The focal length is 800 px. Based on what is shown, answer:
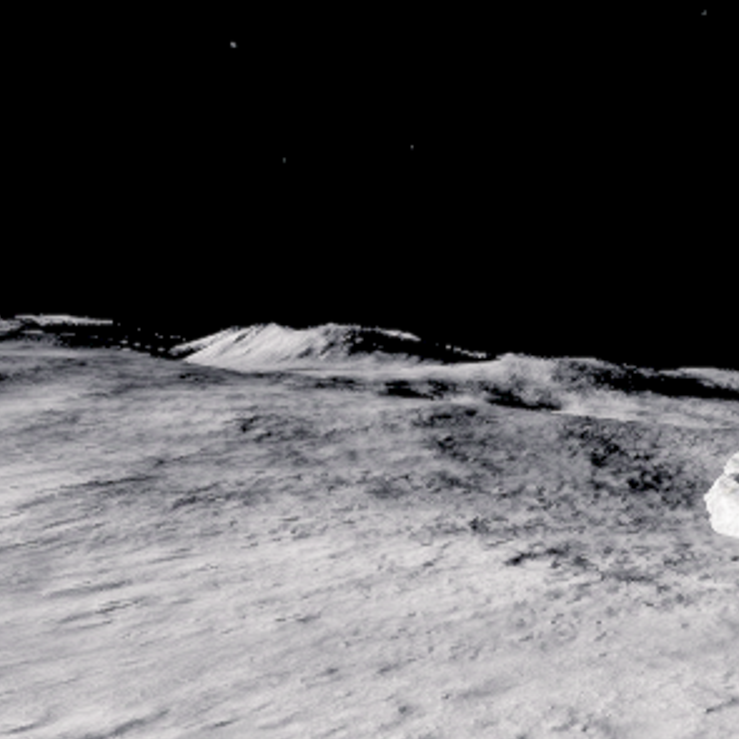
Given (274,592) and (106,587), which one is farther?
(106,587)

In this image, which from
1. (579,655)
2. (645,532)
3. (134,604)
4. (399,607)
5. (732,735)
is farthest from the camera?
(645,532)

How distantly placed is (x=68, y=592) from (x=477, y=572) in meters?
11.8

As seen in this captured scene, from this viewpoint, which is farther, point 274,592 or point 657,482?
point 657,482

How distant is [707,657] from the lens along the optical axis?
1244 cm

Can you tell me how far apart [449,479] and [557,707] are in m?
48.9

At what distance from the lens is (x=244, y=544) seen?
3344 cm

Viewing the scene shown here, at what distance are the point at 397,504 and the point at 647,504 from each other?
1840 centimetres

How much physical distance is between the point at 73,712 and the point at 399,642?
225 inches

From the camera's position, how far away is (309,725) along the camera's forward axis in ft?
34.5

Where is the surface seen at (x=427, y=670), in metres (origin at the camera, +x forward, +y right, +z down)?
(12.90, 0.99, 4.87)

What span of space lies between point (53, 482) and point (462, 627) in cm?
4535

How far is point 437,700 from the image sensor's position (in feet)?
36.8

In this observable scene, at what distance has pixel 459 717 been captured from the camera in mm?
10384

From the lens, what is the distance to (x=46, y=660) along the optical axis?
50.5 ft

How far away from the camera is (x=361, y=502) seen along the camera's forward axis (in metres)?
48.4

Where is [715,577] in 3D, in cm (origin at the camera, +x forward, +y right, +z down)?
(2175, 980, 593)

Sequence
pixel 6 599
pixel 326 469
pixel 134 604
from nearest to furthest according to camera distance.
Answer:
pixel 134 604, pixel 6 599, pixel 326 469

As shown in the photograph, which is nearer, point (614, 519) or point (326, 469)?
point (614, 519)

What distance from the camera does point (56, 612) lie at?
20.7 metres

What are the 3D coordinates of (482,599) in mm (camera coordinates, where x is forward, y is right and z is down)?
(19252, 2813, 5630)

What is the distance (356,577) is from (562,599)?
7.27 meters

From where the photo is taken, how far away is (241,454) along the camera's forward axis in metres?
67.2
